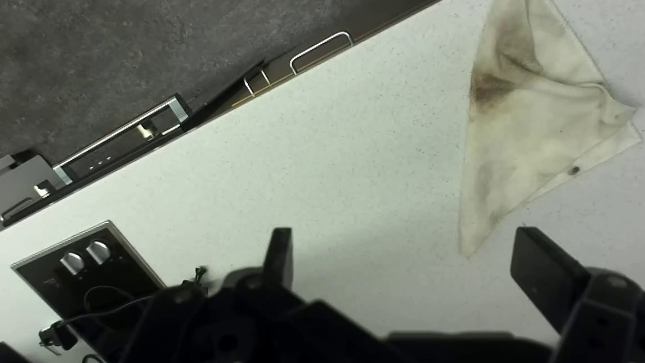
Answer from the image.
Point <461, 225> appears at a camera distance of 62 centimeters.
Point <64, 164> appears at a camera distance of 115 centimeters.
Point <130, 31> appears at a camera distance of 161 centimeters.
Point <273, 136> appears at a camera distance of 62 centimeters.
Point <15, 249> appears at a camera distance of 86 centimeters.
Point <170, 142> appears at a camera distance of 66 centimeters.
